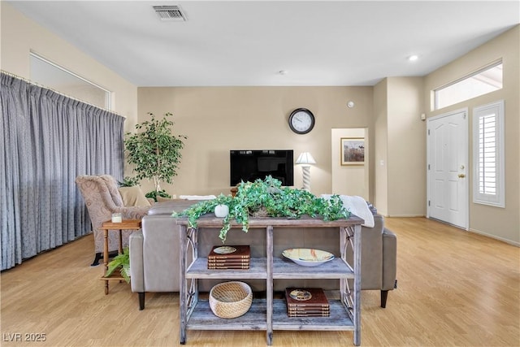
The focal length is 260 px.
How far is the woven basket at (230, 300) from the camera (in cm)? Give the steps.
Endpoints: (208, 299), (252, 299)
Real size ≈ 29.5 cm
Apparent size = 252 - 208 = 44 px
Distance = focal length × real size / apparent size = 260 × 29.5 / 44 = 174.3 cm
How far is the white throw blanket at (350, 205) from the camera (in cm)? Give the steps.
Endpoints: (323, 194), (372, 227)
Real size ≈ 41.8 cm
Apparent size = √((372 - 323)² + (227 - 194)²) = 59 px
Distance = focal length × real size / apparent size = 260 × 41.8 / 59 = 184.2 cm
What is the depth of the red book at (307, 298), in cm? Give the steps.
Endpoints: (285, 299), (327, 299)
Real size ≈ 27.4 cm
Apparent size = 327 - 285 = 42 px
Distance = focal length × real size / apparent size = 260 × 27.4 / 42 = 169.6 cm
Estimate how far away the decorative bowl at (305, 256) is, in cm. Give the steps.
Endpoints: (283, 256), (334, 258)
Real size ≈ 33.7 cm
Apparent size = √((334 - 283)² + (258 - 256)²) = 51 px
Distance = focal length × real size / apparent size = 260 × 33.7 / 51 = 171.8 cm
